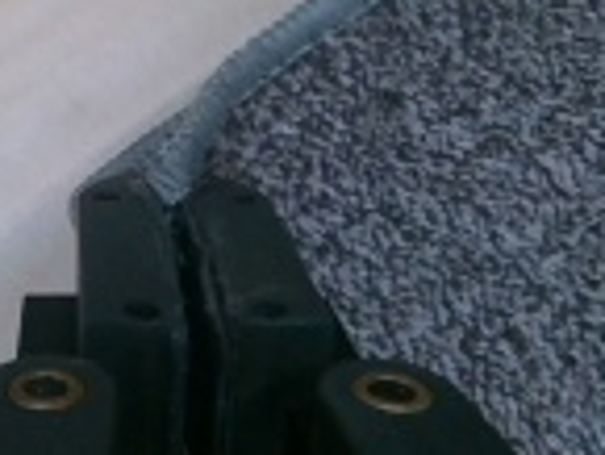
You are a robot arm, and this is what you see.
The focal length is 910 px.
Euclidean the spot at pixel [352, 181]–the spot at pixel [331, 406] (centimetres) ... 6
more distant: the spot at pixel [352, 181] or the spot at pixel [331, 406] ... spot at pixel [352, 181]
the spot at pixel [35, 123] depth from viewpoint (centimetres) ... 15
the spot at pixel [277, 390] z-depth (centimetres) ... 8
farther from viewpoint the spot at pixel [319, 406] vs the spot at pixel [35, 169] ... spot at pixel [35, 169]
